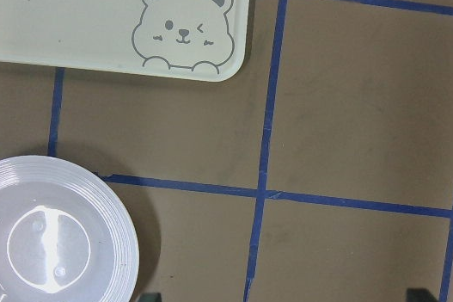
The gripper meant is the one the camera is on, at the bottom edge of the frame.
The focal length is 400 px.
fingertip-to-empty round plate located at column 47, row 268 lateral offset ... 9.9 inches left
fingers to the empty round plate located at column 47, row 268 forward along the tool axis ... 11.6 inches
